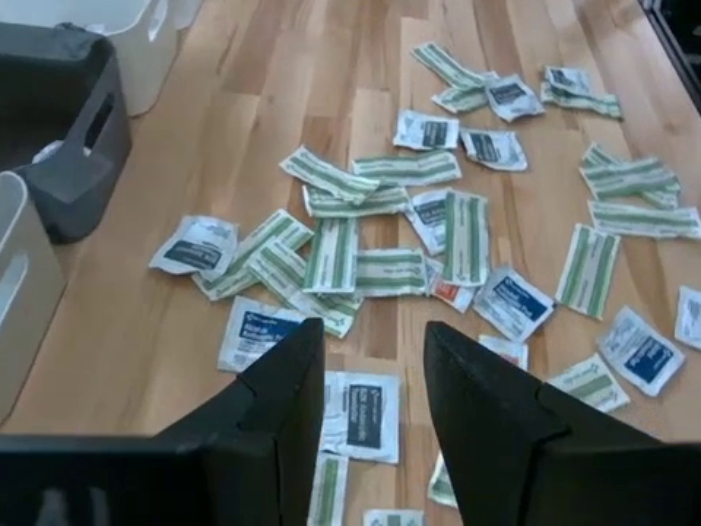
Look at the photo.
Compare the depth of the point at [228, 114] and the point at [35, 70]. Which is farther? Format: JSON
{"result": "point at [228, 114]"}
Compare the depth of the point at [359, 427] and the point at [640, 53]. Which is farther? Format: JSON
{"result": "point at [640, 53]"}
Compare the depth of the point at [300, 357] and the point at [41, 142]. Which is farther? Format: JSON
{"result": "point at [41, 142]"}
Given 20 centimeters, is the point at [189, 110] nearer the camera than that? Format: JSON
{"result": false}
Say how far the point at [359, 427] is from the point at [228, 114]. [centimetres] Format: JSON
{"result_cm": 29.3}
